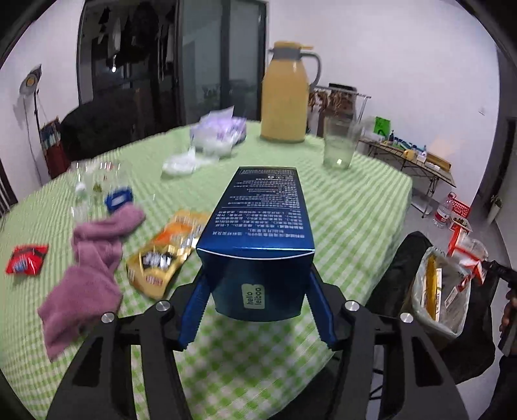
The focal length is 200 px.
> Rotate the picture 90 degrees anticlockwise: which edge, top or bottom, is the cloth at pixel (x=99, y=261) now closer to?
bottom
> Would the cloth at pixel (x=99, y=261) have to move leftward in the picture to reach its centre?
no
